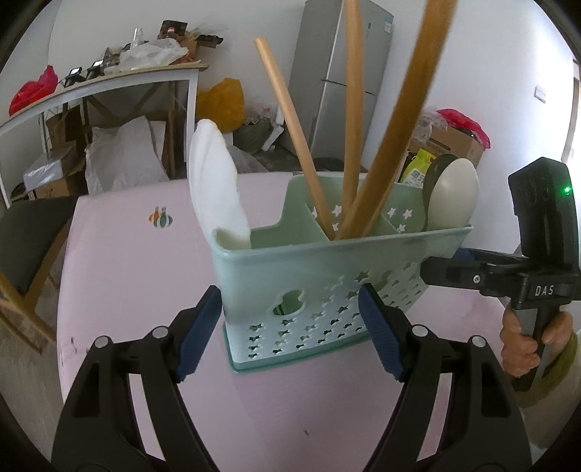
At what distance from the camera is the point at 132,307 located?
0.570ft

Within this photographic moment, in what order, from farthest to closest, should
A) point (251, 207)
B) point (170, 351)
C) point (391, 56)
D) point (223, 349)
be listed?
1. point (391, 56)
2. point (251, 207)
3. point (223, 349)
4. point (170, 351)

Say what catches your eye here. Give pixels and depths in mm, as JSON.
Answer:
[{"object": "utensil caddy", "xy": [326, 275], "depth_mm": 99}, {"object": "pink worktop", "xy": [138, 275], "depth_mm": 205}]

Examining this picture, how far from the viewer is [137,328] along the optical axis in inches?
6.27

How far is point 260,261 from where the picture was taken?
8.1 cm

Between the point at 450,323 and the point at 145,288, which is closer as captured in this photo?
the point at 145,288

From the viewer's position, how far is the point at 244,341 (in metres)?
0.12

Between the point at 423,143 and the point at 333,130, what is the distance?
793mm

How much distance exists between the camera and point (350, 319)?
0.475ft

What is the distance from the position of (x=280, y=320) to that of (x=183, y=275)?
15.7 cm

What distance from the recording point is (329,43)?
1214 mm

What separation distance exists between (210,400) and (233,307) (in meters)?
0.11

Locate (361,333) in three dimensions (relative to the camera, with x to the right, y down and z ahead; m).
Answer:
(0.062, 0.092, 0.178)

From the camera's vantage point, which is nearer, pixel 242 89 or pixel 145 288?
pixel 145 288

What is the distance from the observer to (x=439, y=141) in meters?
1.06

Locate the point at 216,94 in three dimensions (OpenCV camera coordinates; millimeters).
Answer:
(-523, -948, 1273)

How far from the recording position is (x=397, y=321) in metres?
0.08

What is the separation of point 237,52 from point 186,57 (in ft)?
1.85
